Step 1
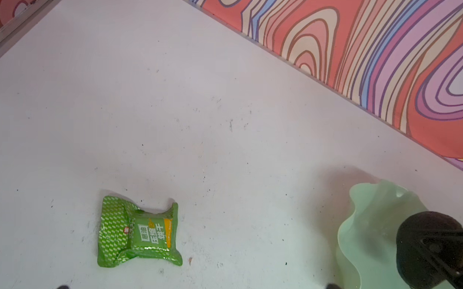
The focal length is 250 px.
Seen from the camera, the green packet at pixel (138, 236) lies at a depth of 24.3 cm.
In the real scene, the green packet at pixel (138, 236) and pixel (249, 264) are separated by 14.4 cm, point to point.
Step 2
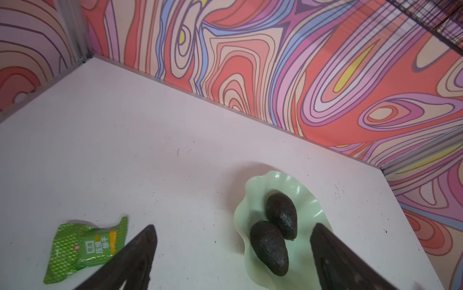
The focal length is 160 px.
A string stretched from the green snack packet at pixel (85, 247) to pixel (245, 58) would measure 50.1 cm.
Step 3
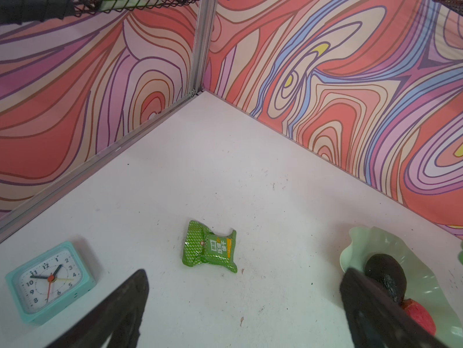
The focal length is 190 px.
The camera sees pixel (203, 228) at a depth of 33.7 cm.
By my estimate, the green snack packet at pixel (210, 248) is 31.5 cm from the camera.
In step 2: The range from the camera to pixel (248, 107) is 58.0 cm.
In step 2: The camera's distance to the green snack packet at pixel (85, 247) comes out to 23.1 cm.
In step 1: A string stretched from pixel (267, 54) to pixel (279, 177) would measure 25.0 cm.
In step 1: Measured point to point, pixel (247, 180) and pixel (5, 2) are 42.9 cm apart.
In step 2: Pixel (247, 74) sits 50.0 cm from the camera.
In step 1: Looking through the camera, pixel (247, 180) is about 36.5 cm away.
